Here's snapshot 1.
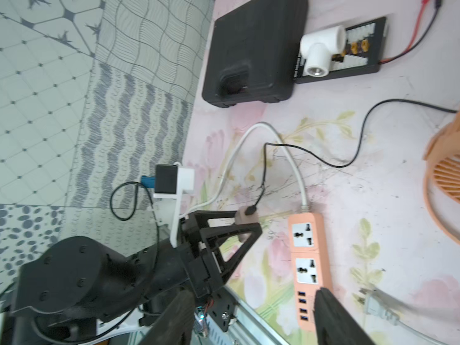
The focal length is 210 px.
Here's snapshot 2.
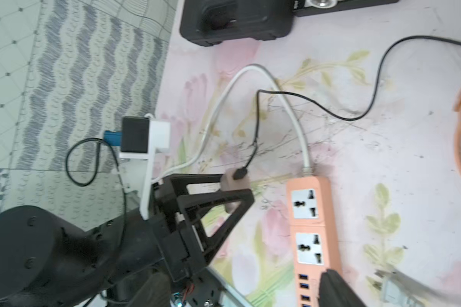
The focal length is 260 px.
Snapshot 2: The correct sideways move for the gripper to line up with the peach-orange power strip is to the right.
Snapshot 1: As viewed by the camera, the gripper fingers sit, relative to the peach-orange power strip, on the left.
